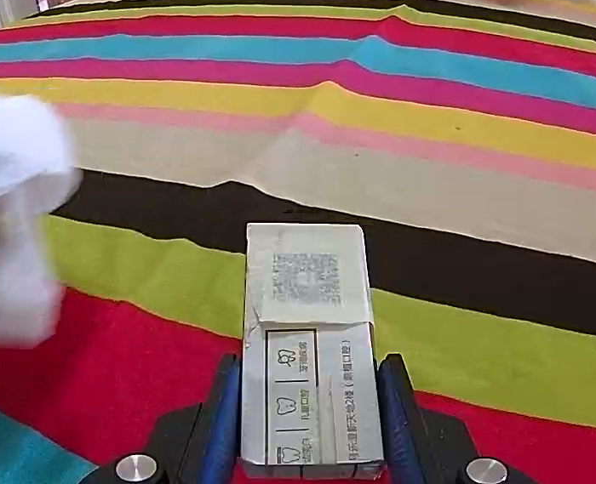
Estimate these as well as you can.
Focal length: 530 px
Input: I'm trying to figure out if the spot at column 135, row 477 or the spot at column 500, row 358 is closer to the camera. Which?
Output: spot at column 135, row 477
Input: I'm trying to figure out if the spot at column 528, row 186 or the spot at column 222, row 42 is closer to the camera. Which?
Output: spot at column 528, row 186
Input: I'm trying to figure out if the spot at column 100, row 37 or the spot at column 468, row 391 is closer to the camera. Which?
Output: spot at column 468, row 391
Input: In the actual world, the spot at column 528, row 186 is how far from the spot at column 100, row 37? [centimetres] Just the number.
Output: 47.9
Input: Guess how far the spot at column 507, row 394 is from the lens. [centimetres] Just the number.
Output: 16.5
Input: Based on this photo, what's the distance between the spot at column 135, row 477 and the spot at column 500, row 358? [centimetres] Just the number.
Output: 14.2
